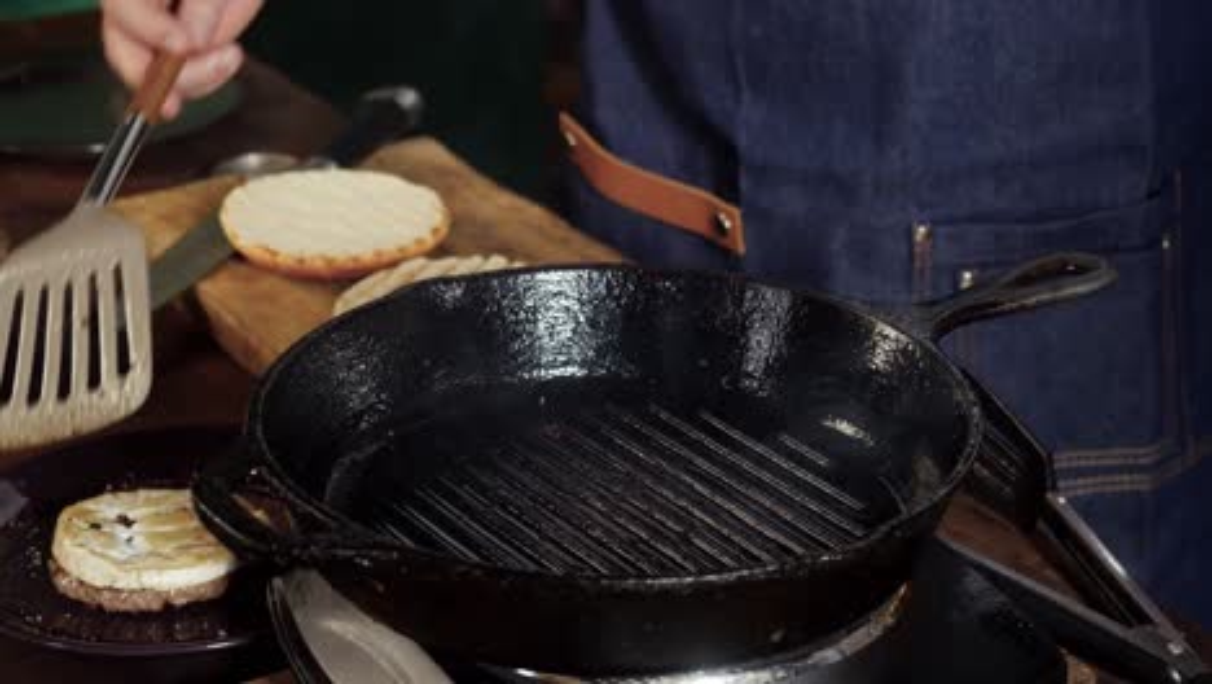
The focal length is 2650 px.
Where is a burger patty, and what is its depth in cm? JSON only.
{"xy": [133, 594], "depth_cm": 102.5}
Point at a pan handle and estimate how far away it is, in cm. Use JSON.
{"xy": [1016, 291], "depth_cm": 102.2}
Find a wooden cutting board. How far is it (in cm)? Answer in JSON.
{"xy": [306, 304], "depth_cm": 129.1}
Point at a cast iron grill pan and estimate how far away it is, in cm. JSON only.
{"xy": [615, 457], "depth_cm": 102.4}
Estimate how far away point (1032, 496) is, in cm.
104.3
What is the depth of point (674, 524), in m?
0.99
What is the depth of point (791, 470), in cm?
101.4
